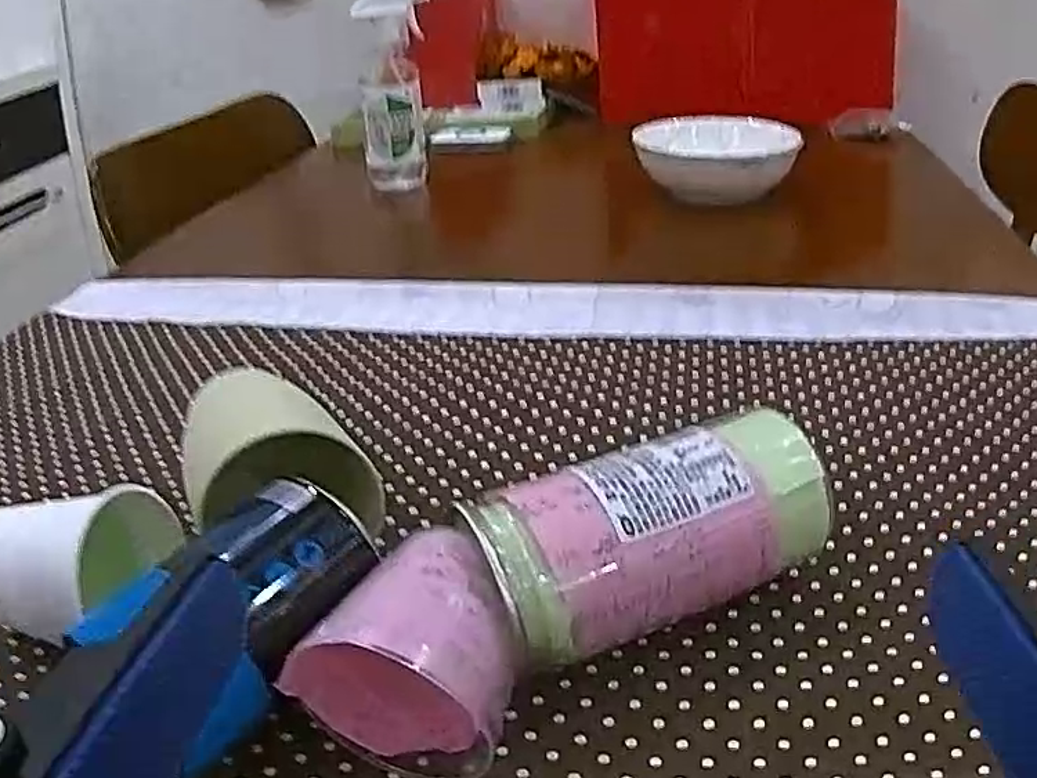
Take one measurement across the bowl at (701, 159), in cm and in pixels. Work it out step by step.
Physical span: about 14.7 cm
Edges: (640, 160), (795, 160)
Apparent span = 795 - 640 = 155 px
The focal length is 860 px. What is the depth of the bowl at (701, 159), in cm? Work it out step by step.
Distance from the camera = focal length * physical span / apparent span = 860 * 14.7 / 155 = 81.6 cm
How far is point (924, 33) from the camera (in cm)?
123.0
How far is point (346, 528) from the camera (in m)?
0.286
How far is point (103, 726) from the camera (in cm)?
7.0
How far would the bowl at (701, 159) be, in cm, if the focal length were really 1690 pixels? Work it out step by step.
Distance from the camera = focal length * physical span / apparent span = 1690 * 14.7 / 155 = 160.3 cm
